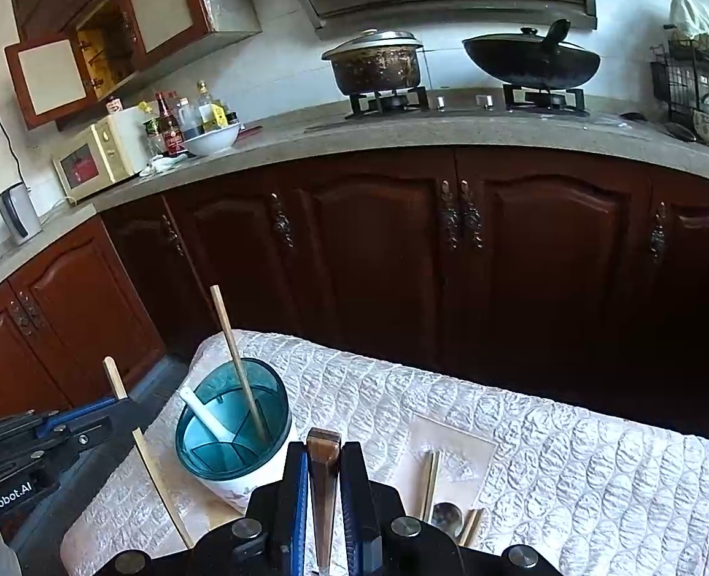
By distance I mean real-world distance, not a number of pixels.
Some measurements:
I'm wondering how far point column 317, row 79 is from point column 165, row 362. A rough figure will do.
129 cm
depth from camera for point column 635, row 342
A rough figure will do.
68 cm
From this vantage point, how far off is point column 261, row 273? A rough figure will do.
102 cm
